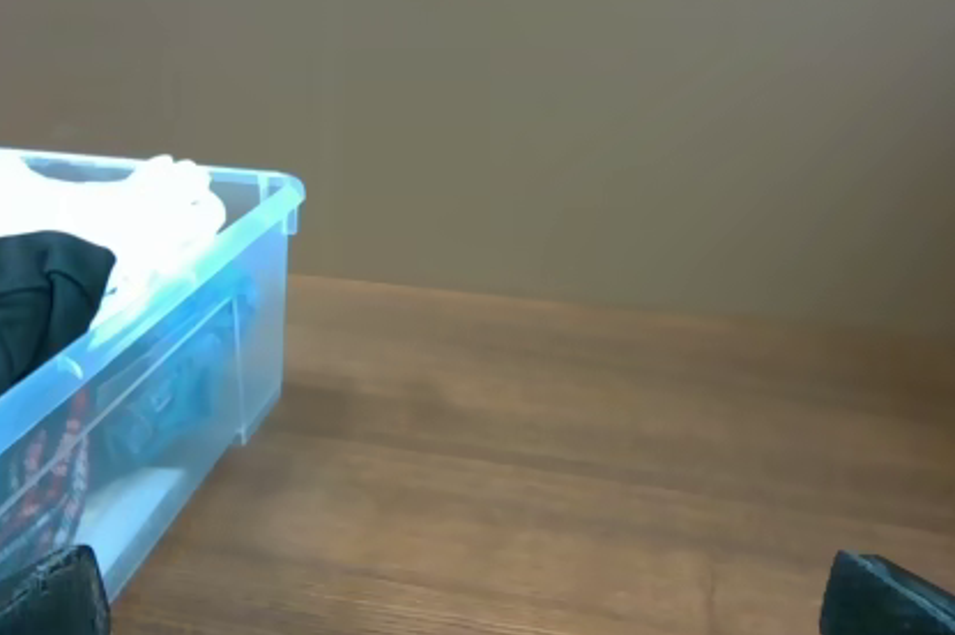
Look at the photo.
does the container @ (155,394) fall within 0.6 m of gripper tips
Reply YES or NO.
=> YES
How far past the fingertips, in the pointing direction, is the white cloth @ (150,215)?
=> 0.31 m
Work out how far left or right the white cloth @ (150,215) is from the claw.
=> 0.18 m left
